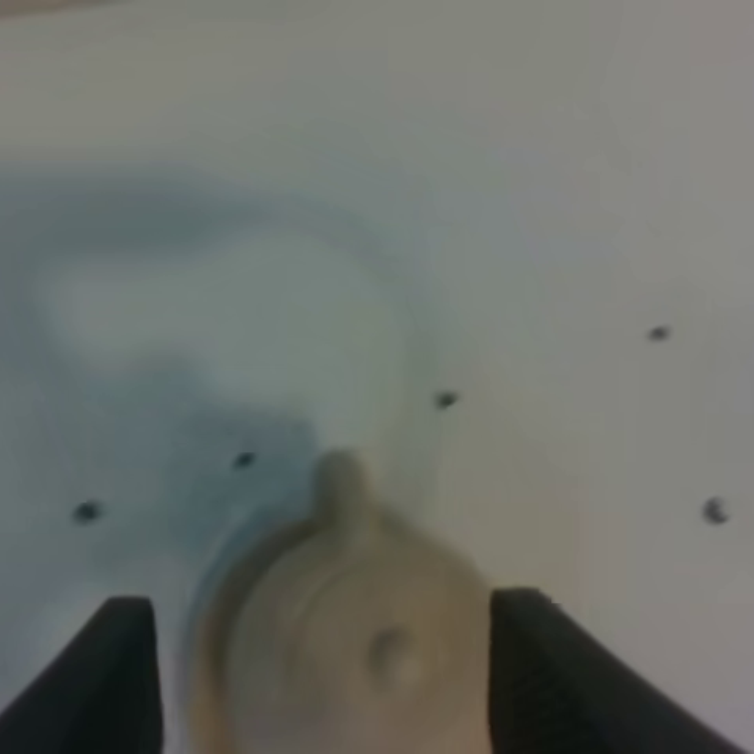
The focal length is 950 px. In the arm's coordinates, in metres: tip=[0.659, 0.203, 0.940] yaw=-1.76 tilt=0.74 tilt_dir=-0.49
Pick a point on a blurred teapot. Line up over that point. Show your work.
Blurred teapot: pixel (343, 644)
Where the gripper would land: (145, 654)
Gap right in the image: about 0.045 m
Gap up in the image: about 0.000 m
Image right, in the arm's axes = (cos(yaw), sin(yaw)) = (cos(-1.76), sin(-1.76)) = (-0.188, -0.982)
Image up, in the arm's axes = (-sin(yaw), cos(yaw)) = (0.982, -0.188)
Move = gap right * image right + gap up * image up = 0.045 * (-0.188, -0.982) + 0.000 * (0.982, -0.188) = (-0.008, -0.044) m
New position = tip + move = (0.659, 0.203) + (-0.008, -0.044) = (0.651, 0.159) m
Distance to move = sqrt((-0.008)^2 + (-0.044)^2) = 0.045 m
Lined up to begin with (within 0.02 m)? 0.045 >= 0.02, so no
